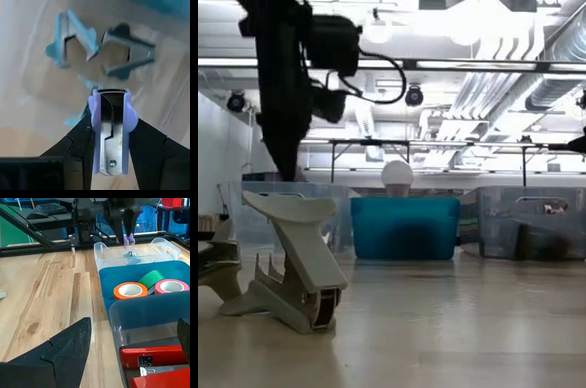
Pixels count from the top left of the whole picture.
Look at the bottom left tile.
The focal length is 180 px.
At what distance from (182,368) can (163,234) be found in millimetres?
692

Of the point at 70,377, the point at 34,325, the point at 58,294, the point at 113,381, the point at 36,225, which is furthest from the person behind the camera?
the point at 36,225

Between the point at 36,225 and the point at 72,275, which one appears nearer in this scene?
the point at 72,275

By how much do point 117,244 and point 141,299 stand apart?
1.719 feet

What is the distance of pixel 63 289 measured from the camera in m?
0.45

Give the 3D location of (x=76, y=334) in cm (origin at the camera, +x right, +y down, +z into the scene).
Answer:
(-0.8, 1.9, 8.1)

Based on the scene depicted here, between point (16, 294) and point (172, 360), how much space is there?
1.275 feet

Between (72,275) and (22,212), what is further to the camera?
(22,212)

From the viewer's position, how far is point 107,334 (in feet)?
0.96

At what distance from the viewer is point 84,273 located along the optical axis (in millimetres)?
520

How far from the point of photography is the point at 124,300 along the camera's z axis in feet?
0.77

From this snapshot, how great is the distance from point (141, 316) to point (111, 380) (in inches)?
4.01

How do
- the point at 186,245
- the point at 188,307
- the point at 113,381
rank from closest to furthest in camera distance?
the point at 113,381, the point at 188,307, the point at 186,245

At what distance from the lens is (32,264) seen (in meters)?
0.62

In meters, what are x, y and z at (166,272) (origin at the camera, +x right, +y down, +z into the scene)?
(0.156, -0.046, 0.363)

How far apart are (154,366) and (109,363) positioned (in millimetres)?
69

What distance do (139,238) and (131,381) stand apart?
0.67 metres

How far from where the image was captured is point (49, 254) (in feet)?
2.27

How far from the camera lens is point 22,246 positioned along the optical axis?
0.77 meters

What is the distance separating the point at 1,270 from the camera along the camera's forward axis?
1.973ft

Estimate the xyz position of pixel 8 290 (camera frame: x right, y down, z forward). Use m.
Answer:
(-0.216, -0.005, 0.475)

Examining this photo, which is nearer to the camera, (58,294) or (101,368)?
(101,368)

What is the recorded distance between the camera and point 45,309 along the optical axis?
1.249 ft
